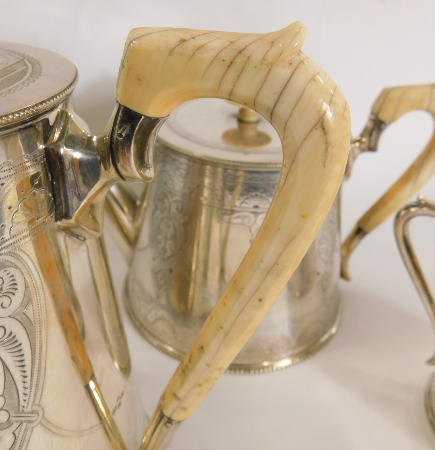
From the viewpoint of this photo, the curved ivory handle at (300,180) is 22.7 cm away.
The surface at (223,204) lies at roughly 32.9 cm from the camera.
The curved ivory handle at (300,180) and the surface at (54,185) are 8.1 cm apart.
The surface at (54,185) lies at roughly 23.9 cm from the camera.
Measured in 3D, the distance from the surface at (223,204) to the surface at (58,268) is 10.3 cm.
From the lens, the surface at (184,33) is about 22.7 cm away.
